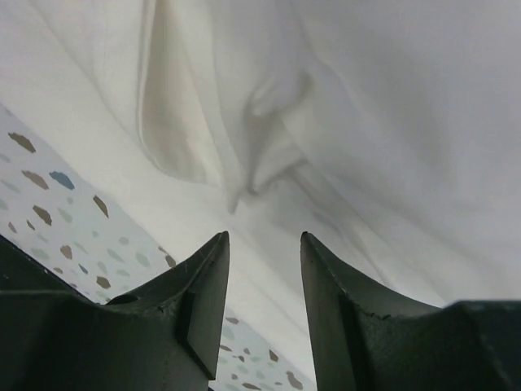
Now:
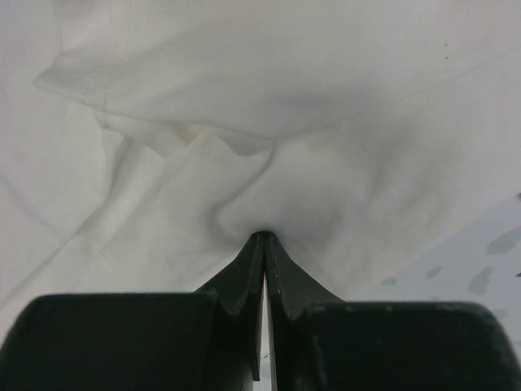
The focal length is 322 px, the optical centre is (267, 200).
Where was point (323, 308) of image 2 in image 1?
on the gripper
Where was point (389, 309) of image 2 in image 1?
on the gripper
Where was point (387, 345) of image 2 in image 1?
on the gripper
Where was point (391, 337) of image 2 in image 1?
on the gripper
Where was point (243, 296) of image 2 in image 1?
on the gripper
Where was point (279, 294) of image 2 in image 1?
on the gripper
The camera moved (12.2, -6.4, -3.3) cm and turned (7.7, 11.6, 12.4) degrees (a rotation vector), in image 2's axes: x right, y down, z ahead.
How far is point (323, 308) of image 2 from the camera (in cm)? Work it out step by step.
In image 1: it moves with the camera, so can't triangulate
Depth by eye: about 3.3 cm
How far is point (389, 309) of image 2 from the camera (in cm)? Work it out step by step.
In image 1: it moves with the camera, so can't triangulate
Depth by eye: about 3.3 cm
